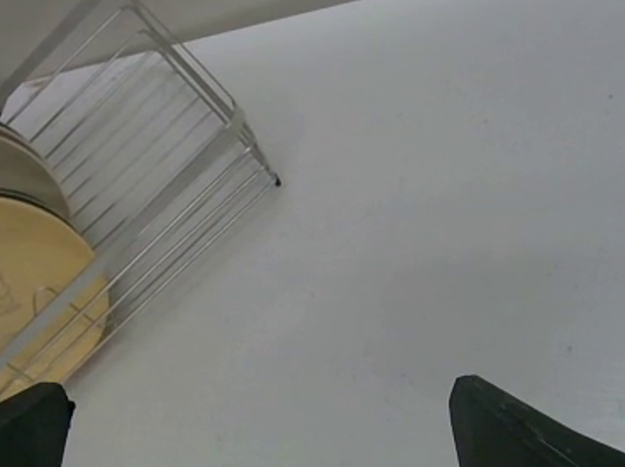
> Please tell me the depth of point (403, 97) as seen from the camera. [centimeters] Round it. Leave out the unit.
59
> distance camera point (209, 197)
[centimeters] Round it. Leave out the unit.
63
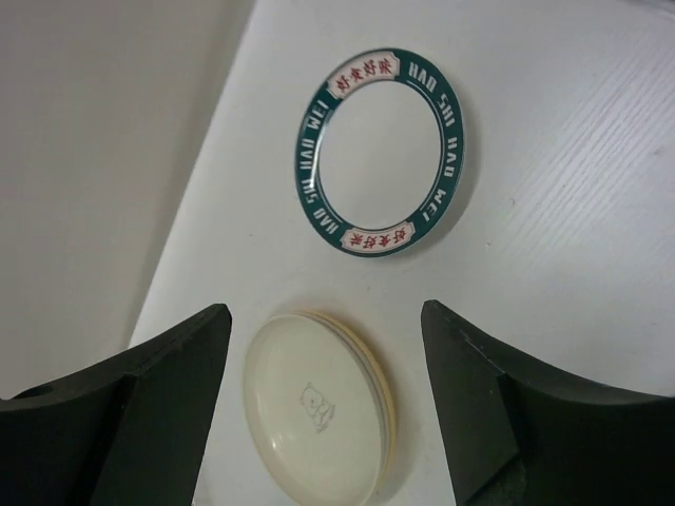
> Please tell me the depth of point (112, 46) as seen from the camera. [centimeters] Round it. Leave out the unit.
44
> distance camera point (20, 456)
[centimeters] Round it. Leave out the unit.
5
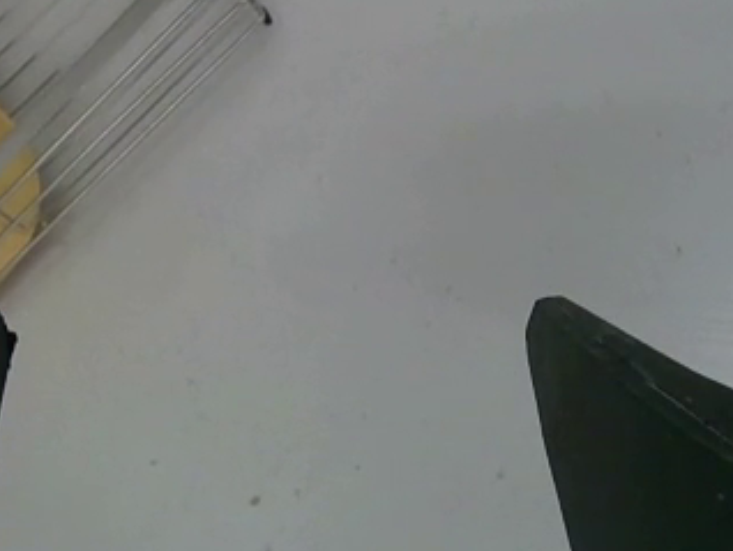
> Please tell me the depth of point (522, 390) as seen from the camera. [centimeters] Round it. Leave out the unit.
43
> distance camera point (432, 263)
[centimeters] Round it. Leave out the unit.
47
